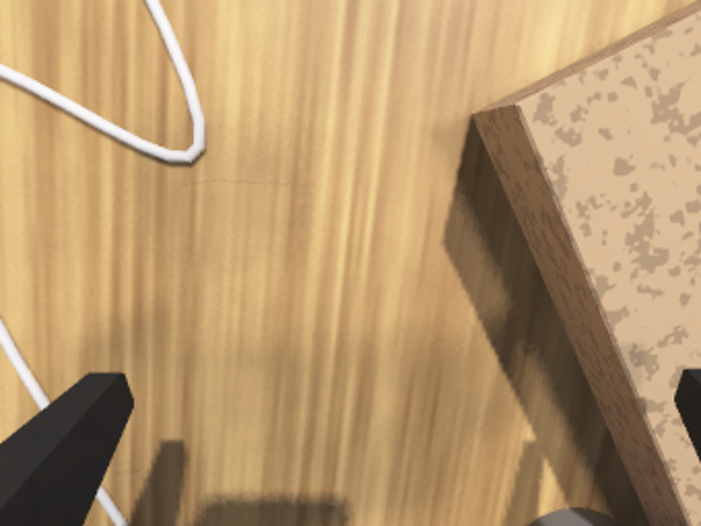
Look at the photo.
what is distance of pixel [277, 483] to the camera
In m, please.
0.198 metres

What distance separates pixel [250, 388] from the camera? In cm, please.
19.0 centimetres

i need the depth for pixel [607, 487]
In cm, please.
19.3 centimetres

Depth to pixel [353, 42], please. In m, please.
0.166 metres

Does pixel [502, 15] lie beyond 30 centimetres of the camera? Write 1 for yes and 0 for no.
0

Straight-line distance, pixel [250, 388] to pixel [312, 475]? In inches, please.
1.5 inches

